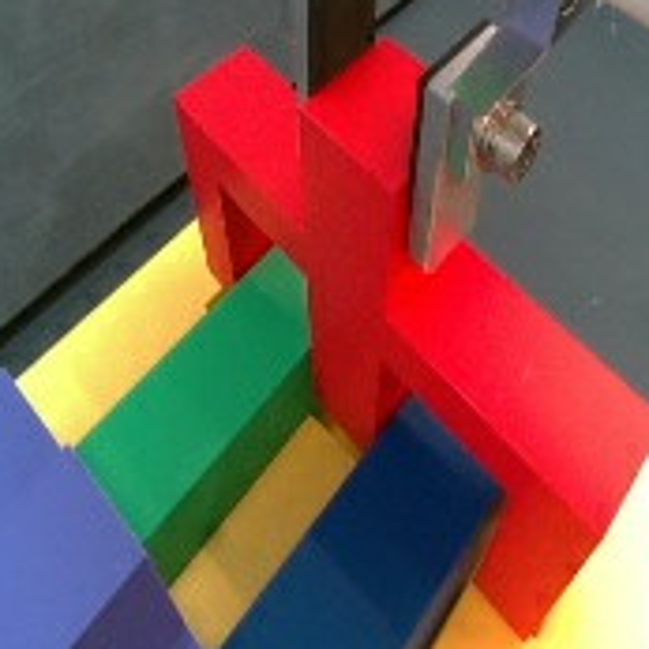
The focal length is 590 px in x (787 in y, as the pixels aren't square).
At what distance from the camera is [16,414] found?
178 mm

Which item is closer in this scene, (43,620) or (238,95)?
(43,620)

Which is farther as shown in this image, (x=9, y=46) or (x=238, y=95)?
(x=9, y=46)

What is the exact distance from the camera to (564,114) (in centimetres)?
39.2

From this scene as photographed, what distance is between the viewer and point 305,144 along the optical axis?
0.140 m

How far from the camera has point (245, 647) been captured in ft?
0.514

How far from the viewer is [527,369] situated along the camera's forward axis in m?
0.140

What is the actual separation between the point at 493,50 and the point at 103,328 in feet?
0.635

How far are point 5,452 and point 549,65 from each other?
397mm

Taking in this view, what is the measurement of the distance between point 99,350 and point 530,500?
17.9 cm

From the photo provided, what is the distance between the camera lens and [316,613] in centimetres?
16.0

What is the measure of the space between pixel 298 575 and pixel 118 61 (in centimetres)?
27.4

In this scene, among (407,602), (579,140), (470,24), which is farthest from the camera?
(470,24)

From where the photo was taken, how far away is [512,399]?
0.447 ft

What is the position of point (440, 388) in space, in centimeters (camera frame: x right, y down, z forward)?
(2.8, 1.2, 14.3)

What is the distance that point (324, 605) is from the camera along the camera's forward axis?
16.1 centimetres

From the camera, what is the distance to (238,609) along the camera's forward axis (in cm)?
19.0

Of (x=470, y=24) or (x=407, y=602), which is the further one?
(x=470, y=24)

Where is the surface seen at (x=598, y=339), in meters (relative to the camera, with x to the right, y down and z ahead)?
(0.142, 0.006, 0.299)

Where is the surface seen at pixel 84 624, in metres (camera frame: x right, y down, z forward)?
(-0.046, 0.043, 0.114)

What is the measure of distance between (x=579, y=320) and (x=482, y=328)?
0.612 feet

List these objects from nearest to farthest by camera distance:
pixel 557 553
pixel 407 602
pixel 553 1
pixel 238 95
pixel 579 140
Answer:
pixel 553 1 → pixel 557 553 → pixel 407 602 → pixel 238 95 → pixel 579 140

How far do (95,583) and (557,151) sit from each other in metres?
0.345
